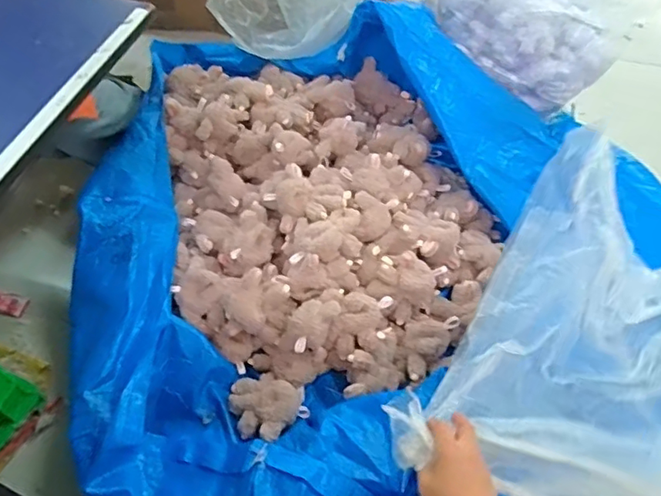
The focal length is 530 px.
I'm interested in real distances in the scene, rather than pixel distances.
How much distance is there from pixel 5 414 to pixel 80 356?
141 mm

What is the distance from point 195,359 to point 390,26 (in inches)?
28.60

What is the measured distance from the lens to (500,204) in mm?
1078

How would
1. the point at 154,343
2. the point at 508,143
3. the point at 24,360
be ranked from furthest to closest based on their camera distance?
the point at 508,143
the point at 24,360
the point at 154,343

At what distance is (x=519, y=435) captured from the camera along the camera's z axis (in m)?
0.689

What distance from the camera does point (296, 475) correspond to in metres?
0.746

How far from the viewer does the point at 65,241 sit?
1149 mm

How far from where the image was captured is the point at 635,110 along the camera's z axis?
4.165 ft

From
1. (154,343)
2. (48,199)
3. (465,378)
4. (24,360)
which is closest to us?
(465,378)

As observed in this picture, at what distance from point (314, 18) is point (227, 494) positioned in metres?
1.026

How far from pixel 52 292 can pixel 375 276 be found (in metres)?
0.653

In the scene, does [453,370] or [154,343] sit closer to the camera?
[453,370]

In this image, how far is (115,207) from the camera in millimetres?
966

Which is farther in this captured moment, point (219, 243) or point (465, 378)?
point (219, 243)

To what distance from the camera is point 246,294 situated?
2.993 feet

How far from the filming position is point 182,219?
1.073m

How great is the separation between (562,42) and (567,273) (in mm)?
592

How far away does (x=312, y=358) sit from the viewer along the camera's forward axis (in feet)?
3.049

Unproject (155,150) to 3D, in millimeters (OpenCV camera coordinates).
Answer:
(-339, -189, 1031)

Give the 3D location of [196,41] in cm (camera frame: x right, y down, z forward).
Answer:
(-32.8, -50.3, 130.0)

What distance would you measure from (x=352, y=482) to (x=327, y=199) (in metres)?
0.490

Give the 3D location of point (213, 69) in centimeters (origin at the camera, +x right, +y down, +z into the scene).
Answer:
(-29.7, -45.1, 134.8)

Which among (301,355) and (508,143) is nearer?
(301,355)
